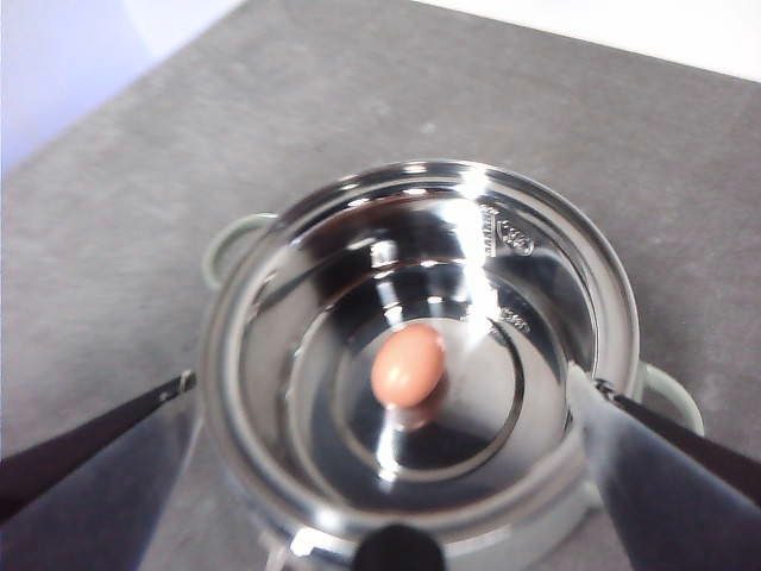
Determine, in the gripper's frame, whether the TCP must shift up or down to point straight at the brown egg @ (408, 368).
down
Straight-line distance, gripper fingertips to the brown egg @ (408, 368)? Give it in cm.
20.1
